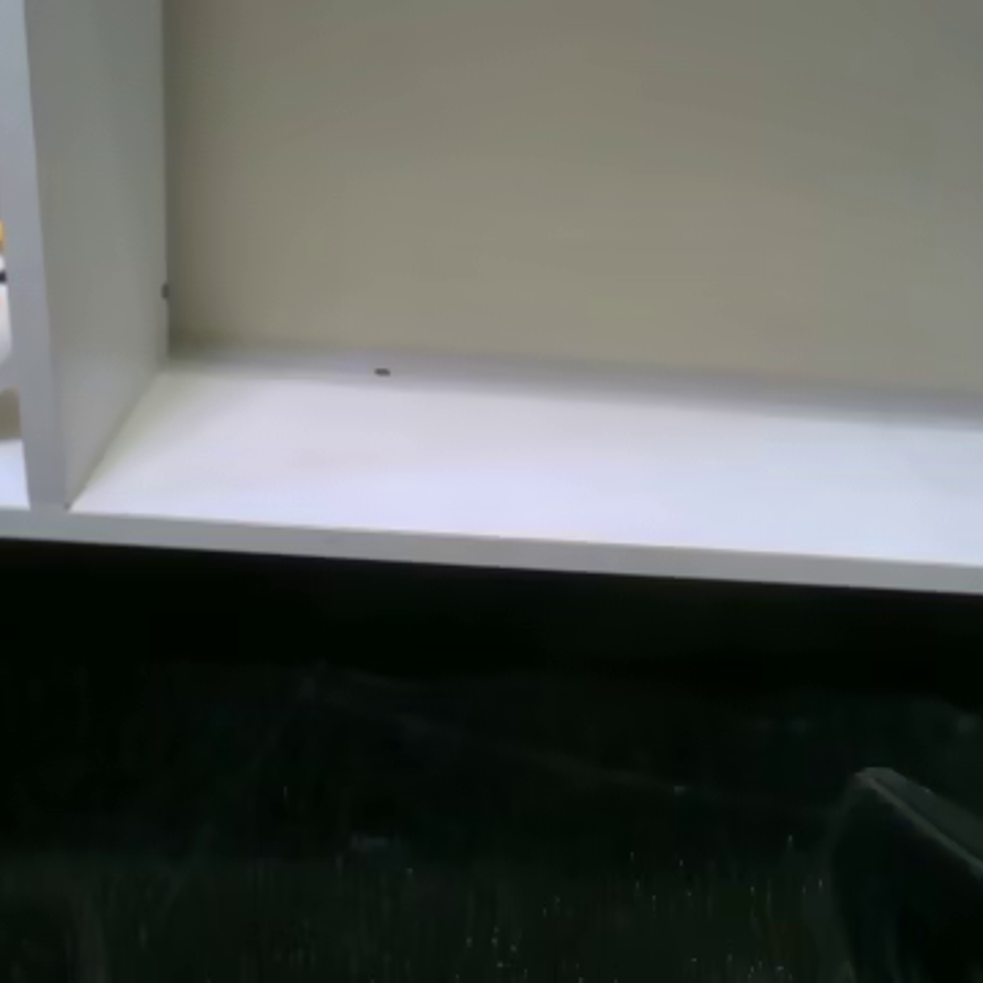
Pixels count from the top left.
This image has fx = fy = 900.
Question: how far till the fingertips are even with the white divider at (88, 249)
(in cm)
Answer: Only counting the approach direction, the white divider at (88, 249) is forward of the fingertip plane by 24.1 centimetres.

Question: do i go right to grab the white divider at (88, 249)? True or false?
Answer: False.

